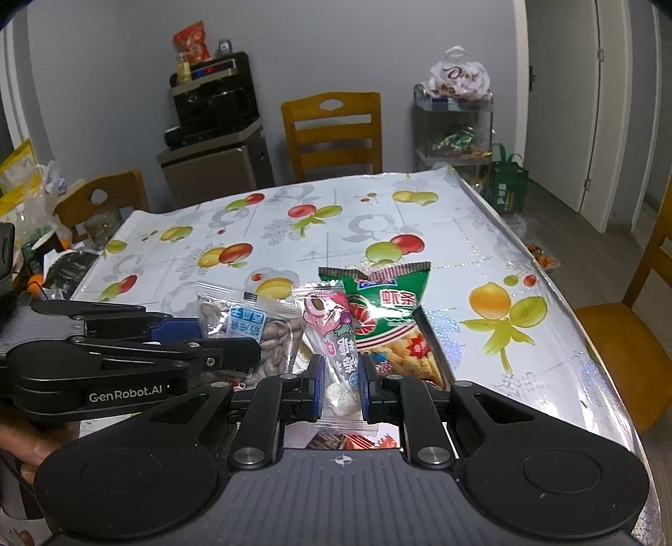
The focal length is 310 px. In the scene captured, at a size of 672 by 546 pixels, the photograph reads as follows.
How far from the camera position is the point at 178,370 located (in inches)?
4.88

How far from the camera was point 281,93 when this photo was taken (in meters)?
1.241

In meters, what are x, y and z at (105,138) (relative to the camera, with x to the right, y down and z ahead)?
(-1.318, -0.831, 1.216)

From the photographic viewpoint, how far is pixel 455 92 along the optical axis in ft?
3.394

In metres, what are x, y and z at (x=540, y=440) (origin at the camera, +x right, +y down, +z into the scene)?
(0.043, 0.033, 0.053)

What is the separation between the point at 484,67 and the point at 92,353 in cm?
170.0

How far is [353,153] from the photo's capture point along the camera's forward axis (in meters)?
1.291

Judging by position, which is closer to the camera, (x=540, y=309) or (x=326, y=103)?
(x=540, y=309)

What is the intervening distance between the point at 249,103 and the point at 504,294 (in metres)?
1.355

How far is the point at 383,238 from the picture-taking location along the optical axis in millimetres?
484

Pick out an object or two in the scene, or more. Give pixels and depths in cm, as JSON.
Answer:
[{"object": "tray", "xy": [433, 344], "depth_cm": 27.4}, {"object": "snack-laden shelf cart", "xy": [456, 126], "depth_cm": 125.7}, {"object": "fruit-print cloth", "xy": [294, 235], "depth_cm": 52.7}, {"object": "seed packet", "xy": [252, 328], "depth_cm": 19.6}, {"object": "green shrimp-chip bag", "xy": [387, 311], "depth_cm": 25.8}, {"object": "pink candy packet", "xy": [332, 332], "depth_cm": 16.6}]

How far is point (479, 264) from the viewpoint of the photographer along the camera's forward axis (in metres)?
0.401

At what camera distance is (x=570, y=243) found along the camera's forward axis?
1.620m

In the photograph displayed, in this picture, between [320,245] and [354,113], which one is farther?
[354,113]

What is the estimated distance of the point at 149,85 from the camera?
1108mm

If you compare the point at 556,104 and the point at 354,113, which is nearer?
the point at 354,113

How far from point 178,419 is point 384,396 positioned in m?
0.064

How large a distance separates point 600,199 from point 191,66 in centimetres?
264.9
